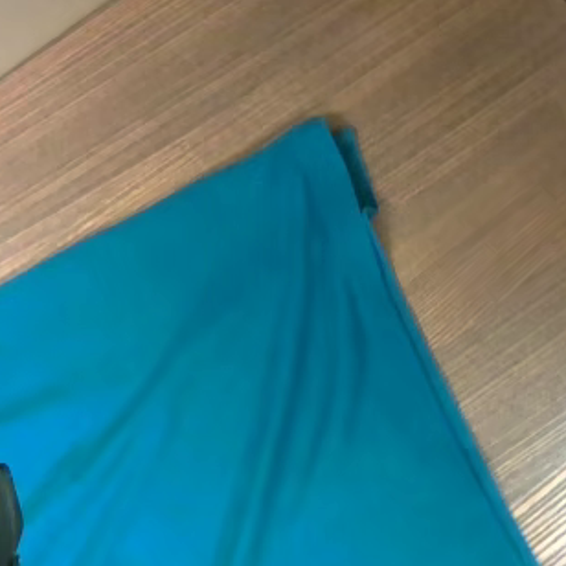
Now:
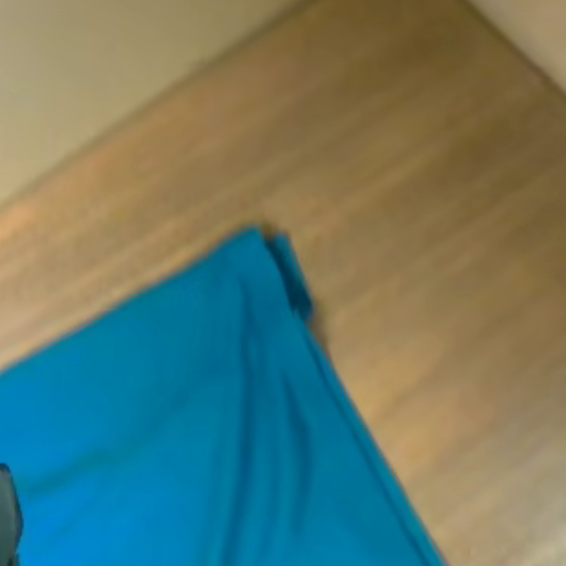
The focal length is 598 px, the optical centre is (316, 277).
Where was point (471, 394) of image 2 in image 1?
[452, 301]
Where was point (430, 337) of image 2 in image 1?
[413, 243]
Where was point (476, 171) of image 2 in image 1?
[467, 70]
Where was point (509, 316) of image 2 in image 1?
[495, 223]
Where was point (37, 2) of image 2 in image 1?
out of view
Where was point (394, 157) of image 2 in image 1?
[380, 52]
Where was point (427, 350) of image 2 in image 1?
[408, 256]
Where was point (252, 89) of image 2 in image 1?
out of view
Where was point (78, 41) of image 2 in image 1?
out of view
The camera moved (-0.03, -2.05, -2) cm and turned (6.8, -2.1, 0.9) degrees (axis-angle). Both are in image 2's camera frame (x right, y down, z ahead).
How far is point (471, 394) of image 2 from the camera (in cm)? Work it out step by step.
Same point in image 1: (452, 301)
Lens distortion: small
With the camera's turn undone = (452, 301) rotated by (-6.8, 2.1, -0.9) degrees = (478, 371)
Shift in y = 371 - 394 = -23 px
Pixels from centre = 371 - 277 = 94 px
Depth = (focal length * move down - pixels from centre * move ahead) / shift = (598 * (-2.05) - 94 * (-2)) / (-23) = (-1225.9 - (-188)) / (-23) = -1037.9 / (-23) = 45.1 cm
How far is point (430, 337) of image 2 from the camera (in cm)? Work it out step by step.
Same point in image 1: (413, 243)
Lens distortion: small
With the camera's turn undone = (413, 243) rotated by (-6.8, 2.1, -0.9) degrees = (436, 312)
Shift in y = 312 - 337 = -25 px
Pixels from centre = 312 - 277 = 35 px
Depth = (focal length * move down - pixels from centre * move ahead) / shift = (598 * (-2.05) - 35 * (-2)) / (-25) = (-1225.9 - (-70)) / (-25) = -1155.9 / (-25) = 46.2 cm
